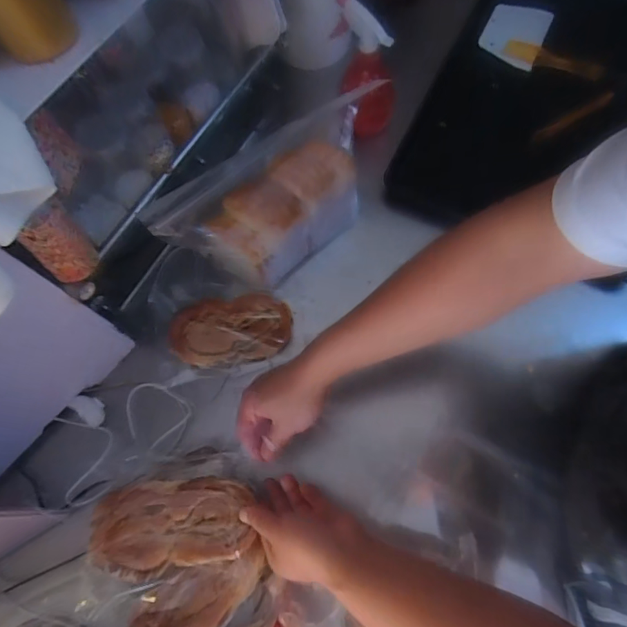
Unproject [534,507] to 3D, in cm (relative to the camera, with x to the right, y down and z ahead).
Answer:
(27.1, 23.7, 54.4)

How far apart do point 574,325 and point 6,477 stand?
2.511 feet

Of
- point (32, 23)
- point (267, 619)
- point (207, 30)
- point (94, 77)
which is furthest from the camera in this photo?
point (207, 30)

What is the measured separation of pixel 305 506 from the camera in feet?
1.622

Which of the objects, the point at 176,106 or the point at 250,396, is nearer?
the point at 250,396

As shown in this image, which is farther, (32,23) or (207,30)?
(207,30)

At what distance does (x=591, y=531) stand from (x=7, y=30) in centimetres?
63.3

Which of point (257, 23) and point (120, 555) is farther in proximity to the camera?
point (257, 23)

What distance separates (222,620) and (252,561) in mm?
58

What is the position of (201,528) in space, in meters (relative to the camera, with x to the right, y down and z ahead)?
(-0.118, 0.228, 0.479)

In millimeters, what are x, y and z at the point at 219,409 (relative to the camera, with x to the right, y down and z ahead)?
(-128, 129, 606)

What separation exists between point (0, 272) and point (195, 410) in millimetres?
321

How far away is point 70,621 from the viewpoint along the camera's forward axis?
1.563ft

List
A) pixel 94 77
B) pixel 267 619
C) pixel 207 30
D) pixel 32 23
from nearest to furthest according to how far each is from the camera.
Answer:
pixel 32 23 → pixel 267 619 → pixel 94 77 → pixel 207 30

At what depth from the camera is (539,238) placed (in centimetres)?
37.1

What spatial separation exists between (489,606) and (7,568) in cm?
56.9

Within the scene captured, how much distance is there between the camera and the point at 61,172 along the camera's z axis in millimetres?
476

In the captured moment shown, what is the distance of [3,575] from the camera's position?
56.3 cm

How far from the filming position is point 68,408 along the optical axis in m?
0.601

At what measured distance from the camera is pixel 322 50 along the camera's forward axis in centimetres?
91.5

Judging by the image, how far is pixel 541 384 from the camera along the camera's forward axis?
1.913ft

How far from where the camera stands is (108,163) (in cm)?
50.6

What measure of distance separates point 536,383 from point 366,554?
0.339 m
